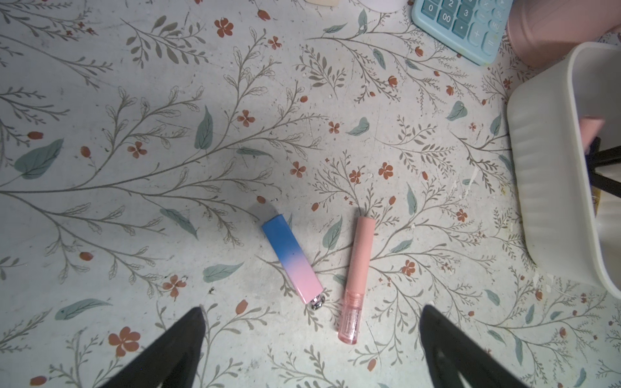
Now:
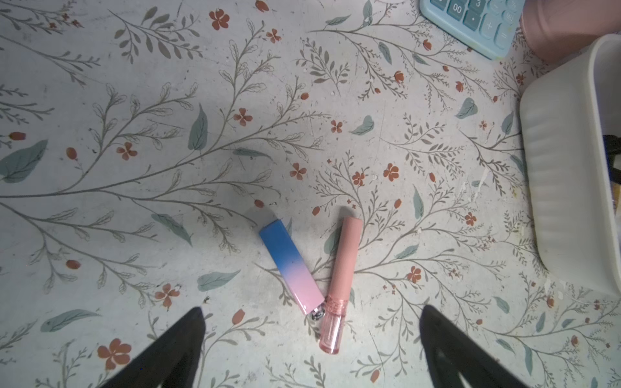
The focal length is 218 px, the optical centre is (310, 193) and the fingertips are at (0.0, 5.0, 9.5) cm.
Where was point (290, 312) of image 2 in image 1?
[291, 303]
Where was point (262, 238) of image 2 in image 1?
[264, 232]
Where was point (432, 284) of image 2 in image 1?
[426, 277]
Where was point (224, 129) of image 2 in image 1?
[228, 129]
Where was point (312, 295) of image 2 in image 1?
[312, 287]
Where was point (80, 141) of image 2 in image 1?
[93, 140]
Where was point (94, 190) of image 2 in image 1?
[106, 186]
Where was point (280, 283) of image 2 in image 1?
[281, 275]
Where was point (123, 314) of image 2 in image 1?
[132, 304]
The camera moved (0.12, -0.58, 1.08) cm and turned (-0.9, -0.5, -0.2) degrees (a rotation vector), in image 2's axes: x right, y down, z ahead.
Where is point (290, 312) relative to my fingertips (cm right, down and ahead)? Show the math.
In image 1: (291, 303)
Lens distortion: small
With the camera's turn undone = (291, 303) rotated by (0.9, 0.5, 0.2) degrees = (293, 299)
Disparity in y = 299 - 312 = -13 px
Pixels from centre = 299 - 193 = 106 px
Depth = (focal length * move down - pixels from centre * move ahead) / disparity = (218 * (-0.58) - 106 * 1.08) / (-13) = (-126.44 - 114.48) / (-13) = -240.92 / (-13) = 18.5 cm
Right of the camera ~ -1.7 cm
Down from the camera ~ 9.4 cm
Offset = (right, down, depth) - fingertips = (-1.7, 9.4, 18.5) - (0.0, 5.0, 9.5) = (-1.7, 4.4, 9.0) cm
Between the fingers? no
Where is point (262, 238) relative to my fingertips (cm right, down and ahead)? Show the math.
In image 1: (264, 232)
Lens distortion: small
With the camera's turn undone = (264, 232) rotated by (0.9, 0.5, 0.2) degrees = (266, 228)
Disparity in y = 228 - 238 = -10 px
Pixels from centre = 228 - 193 = 35 px
Depth = (focal length * move down - pixels from centre * move ahead) / disparity = (218 * (-0.58) - 35 * 1.08) / (-10) = (-126.44 - 37.8) / (-10) = -164.24 / (-10) = 16.4 cm
Right of the camera ~ -3.6 cm
Down from the camera ~ 3.1 cm
Offset = (right, down, depth) - fingertips = (-3.6, 3.1, 16.4) - (0.0, 5.0, 9.5) = (-3.6, -1.9, 6.9) cm
Between the fingers? no
